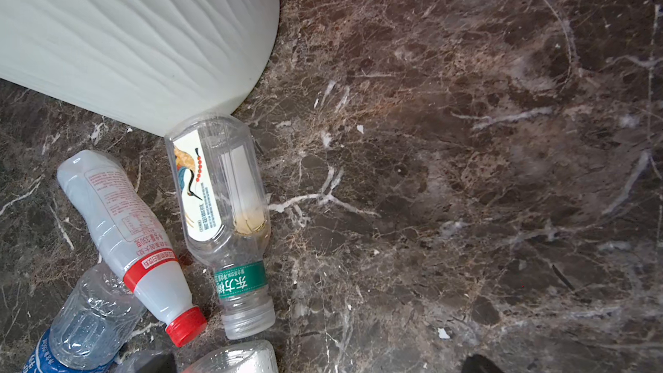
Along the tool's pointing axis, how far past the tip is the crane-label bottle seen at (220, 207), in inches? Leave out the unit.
4.9
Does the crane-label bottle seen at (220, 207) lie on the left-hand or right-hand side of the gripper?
left
